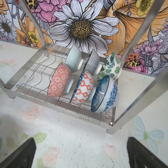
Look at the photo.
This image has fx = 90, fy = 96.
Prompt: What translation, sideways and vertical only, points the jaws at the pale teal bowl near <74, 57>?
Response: Go 0.023 m to the left and 0.028 m up.

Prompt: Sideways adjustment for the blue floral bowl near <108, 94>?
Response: Approximately 0.072 m to the right.

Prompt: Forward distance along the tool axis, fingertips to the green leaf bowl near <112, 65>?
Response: Around 0.247 m forward.

